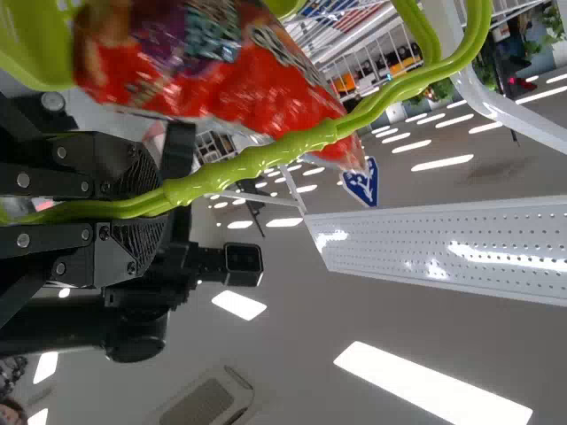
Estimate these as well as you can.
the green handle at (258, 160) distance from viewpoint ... 14.5 centimetres.
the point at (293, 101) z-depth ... 20.6 centimetres.
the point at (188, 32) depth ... 19.9 centimetres.
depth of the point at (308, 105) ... 20.6 centimetres.
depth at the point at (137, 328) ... 36.6 centimetres.
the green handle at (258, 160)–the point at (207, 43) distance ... 10.0 centimetres.
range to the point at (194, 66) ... 20.4 centimetres.
